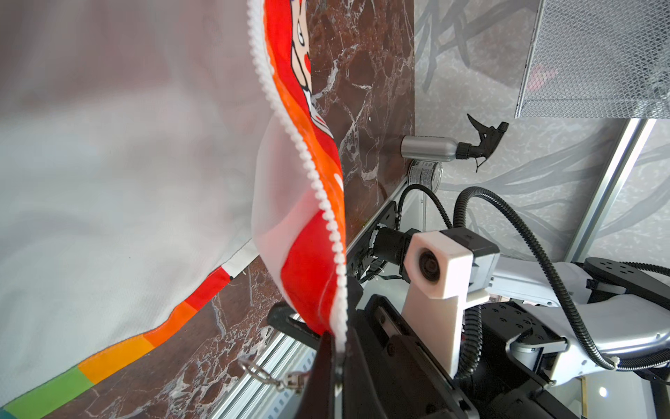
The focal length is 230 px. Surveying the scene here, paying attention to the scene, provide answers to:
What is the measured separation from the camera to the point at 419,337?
16.3cm

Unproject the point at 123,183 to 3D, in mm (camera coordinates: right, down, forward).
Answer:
(-149, -17, 166)

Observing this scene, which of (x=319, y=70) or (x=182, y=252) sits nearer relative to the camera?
(x=182, y=252)

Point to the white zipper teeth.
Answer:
(301,152)

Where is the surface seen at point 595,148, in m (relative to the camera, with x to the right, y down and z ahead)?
(0.517, -0.112, 0.463)

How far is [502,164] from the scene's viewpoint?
22.76 inches

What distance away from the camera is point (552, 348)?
228mm

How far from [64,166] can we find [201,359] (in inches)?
8.02

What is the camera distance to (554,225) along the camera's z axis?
578 millimetres

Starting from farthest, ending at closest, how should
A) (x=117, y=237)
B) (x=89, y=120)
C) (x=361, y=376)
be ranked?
(x=117, y=237) > (x=89, y=120) > (x=361, y=376)

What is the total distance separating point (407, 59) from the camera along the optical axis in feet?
1.555

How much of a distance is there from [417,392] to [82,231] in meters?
0.215

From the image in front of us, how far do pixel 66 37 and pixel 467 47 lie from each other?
607 mm

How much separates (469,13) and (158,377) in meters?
0.711

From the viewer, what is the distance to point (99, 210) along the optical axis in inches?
6.29

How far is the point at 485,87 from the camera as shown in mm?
512

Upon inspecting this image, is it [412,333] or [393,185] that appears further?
[393,185]

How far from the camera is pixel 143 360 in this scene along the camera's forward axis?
20.5 cm
